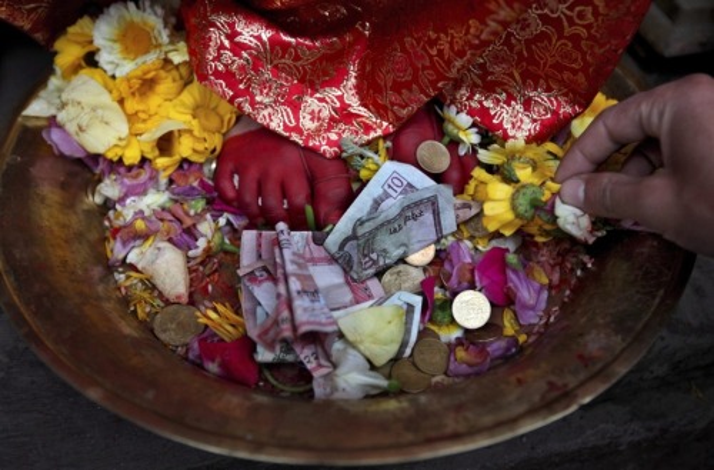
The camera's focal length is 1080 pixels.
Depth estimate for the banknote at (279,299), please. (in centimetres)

around 52.1 cm

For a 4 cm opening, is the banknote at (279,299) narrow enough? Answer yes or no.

no

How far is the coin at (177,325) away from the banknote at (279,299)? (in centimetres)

around 6.1 cm

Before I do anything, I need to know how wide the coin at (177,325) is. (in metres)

around 0.025 m

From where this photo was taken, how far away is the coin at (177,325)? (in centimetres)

around 54.8 cm

